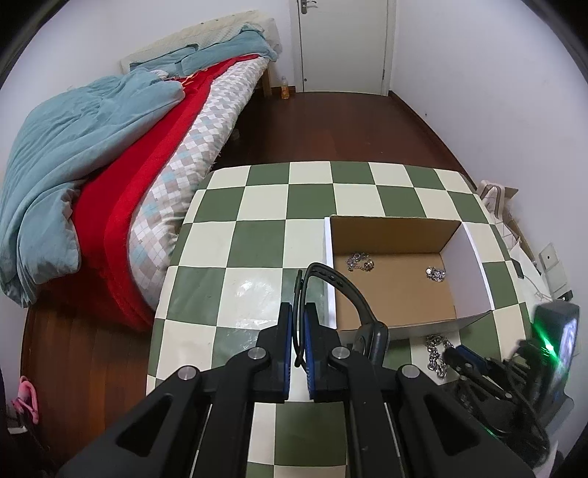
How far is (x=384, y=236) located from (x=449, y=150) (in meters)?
1.31

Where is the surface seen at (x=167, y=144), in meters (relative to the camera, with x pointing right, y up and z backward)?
(-0.301, 0.248, -0.426)

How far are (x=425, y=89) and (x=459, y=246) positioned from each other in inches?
63.94

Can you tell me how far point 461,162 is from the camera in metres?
0.96

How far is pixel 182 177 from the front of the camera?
405 millimetres

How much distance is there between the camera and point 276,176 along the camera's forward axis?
37.9cm

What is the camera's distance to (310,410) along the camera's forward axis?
18.5cm

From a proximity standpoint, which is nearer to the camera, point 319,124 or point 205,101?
point 205,101

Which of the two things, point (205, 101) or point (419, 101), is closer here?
point (205, 101)

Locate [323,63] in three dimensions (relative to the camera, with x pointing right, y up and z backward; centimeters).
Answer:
(25.4, 167.8, -151.0)

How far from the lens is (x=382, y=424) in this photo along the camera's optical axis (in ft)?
0.13

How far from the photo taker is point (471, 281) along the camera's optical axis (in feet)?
0.65

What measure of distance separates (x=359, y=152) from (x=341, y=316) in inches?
45.03

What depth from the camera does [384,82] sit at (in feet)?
5.28

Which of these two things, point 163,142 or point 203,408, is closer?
point 203,408

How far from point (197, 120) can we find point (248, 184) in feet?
1.20

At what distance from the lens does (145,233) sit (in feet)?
1.02

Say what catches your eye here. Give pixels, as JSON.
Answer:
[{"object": "bed", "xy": [110, 154]}, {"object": "closed door", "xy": [344, 44]}]
